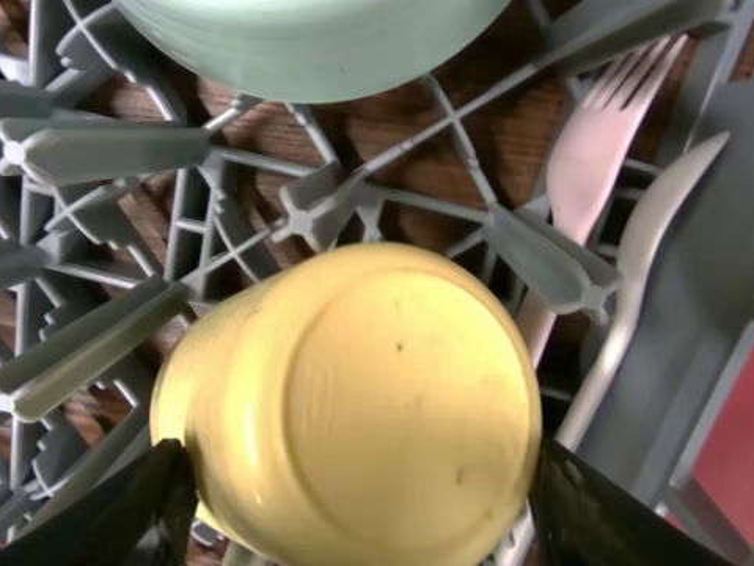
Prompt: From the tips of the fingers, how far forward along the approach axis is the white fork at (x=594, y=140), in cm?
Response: 7.6 centimeters

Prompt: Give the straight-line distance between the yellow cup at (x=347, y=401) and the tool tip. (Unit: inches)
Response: 0.9 inches

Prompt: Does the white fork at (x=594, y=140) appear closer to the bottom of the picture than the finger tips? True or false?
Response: false

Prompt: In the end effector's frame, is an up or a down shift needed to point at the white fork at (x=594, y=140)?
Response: up

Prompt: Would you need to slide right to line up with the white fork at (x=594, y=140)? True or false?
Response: true

